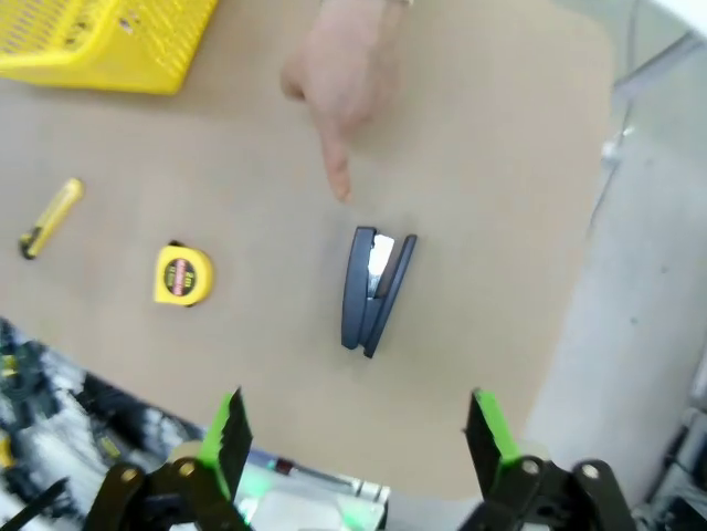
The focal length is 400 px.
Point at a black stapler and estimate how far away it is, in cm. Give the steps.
Pixel: (367, 306)
Opposite edges: (349, 347), (386, 236)
Size in the image = √((386 - 349)² + (347 - 236)²) = 117 px
Real size ≈ 10.7 cm
Depth = focal length × real size / size in the image = 400 × 10.7 / 117 = 36.6 cm
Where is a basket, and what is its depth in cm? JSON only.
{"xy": [106, 44], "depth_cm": 22.5}
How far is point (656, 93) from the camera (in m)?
1.173
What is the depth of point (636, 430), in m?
1.260
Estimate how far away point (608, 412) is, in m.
1.264
